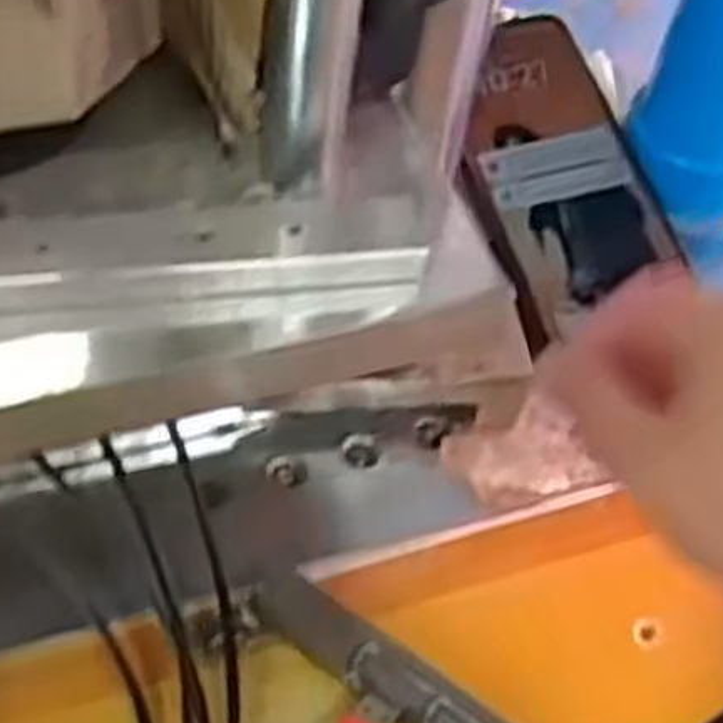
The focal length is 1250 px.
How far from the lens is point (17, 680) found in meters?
0.402

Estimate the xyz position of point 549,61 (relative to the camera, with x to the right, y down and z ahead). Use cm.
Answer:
(8.4, -13.5, 56.6)

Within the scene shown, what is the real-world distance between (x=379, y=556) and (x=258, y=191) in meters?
0.138

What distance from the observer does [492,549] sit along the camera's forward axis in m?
0.443

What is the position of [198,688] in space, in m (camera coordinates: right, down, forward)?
(-0.051, 0.103, 0.389)

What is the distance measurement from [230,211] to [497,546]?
156 mm

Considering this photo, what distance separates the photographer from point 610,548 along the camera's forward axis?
0.439 metres

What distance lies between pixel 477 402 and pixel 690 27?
0.586 ft

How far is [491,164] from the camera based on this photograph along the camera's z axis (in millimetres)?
536

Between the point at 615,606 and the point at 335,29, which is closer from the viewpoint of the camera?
the point at 335,29

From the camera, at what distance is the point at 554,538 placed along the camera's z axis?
17.41 inches

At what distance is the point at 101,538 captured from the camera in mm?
447

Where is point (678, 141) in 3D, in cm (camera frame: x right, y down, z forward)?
(13.7, -9.5, 54.6)

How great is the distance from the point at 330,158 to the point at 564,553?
164mm

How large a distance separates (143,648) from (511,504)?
0.149 meters

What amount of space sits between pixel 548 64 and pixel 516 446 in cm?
18.5

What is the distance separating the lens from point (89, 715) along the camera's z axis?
0.393m

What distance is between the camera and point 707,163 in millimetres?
545

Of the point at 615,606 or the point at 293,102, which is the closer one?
the point at 293,102

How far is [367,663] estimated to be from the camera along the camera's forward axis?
0.398m
